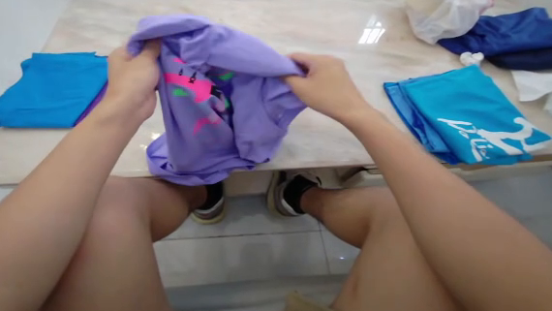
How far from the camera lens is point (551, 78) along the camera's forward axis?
67.1 centimetres

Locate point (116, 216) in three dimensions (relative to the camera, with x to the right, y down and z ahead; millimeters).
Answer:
(-166, 81, 328)

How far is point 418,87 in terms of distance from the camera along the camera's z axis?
62.7cm

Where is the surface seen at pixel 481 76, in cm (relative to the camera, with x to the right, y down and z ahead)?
(41.8, -21.7, 62.0)

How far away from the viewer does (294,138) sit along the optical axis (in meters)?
0.588

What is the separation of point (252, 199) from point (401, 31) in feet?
3.489

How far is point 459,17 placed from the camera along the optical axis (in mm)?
641

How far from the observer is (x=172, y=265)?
928mm

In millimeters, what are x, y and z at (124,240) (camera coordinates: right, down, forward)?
(-155, 110, 330)

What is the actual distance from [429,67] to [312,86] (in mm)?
516

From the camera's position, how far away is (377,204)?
43.3 centimetres

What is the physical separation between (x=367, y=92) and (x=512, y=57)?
13.72 inches

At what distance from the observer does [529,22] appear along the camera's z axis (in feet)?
2.271

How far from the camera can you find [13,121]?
54.5 cm

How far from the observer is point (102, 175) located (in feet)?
0.974
